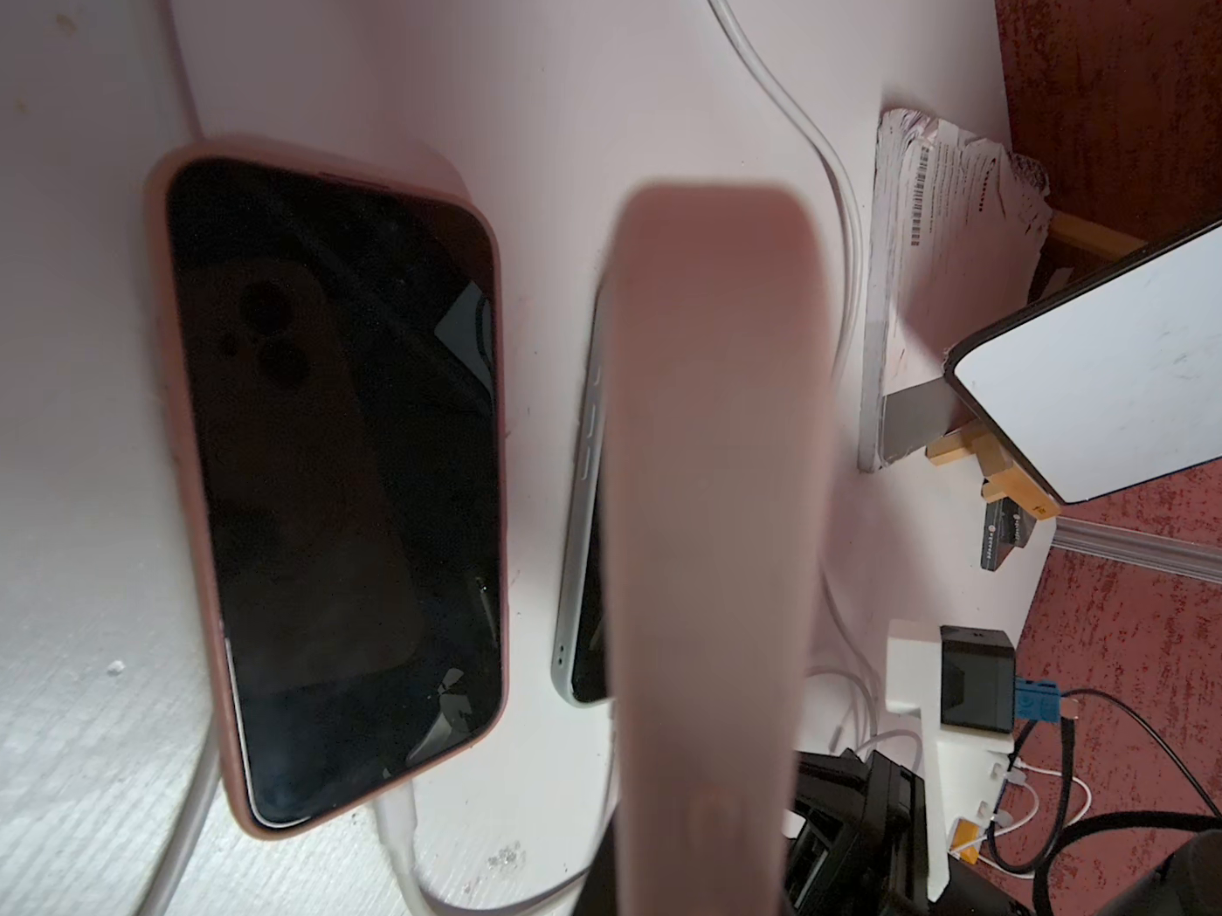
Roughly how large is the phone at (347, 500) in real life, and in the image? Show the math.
True size ≈ 14.9 cm
Edge pixels: (313, 156), (376, 791)
Apparent size = √((376 - 313)² + (791 - 156)²) = 638 px
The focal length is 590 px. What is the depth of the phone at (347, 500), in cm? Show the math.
Distance = focal length · true size / apparent size = 590 · 14.9 / 638 = 13.8 cm
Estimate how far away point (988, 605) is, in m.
0.648
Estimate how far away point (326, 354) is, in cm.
13.4
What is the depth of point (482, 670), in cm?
18.2
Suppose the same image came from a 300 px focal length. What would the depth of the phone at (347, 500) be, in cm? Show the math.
Distance = focal length · true size / apparent size = 300 · 14.9 / 638 = 7.0 cm
